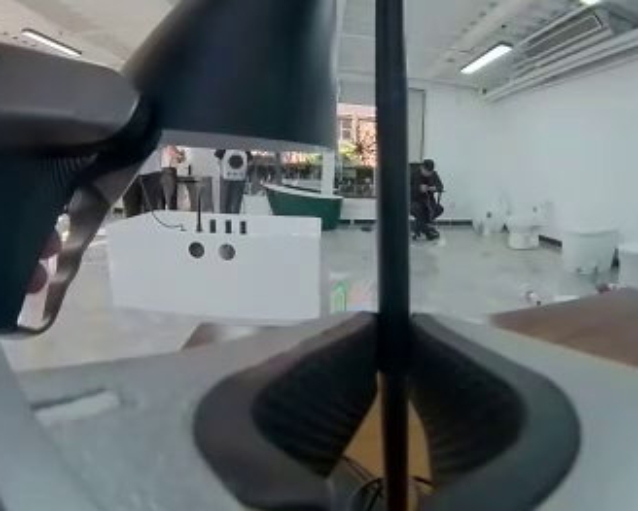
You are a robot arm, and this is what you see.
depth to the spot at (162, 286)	7.1 feet
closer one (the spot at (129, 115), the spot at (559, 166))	The spot at (129, 115)
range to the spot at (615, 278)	6.8 feet
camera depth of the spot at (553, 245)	11.1 feet
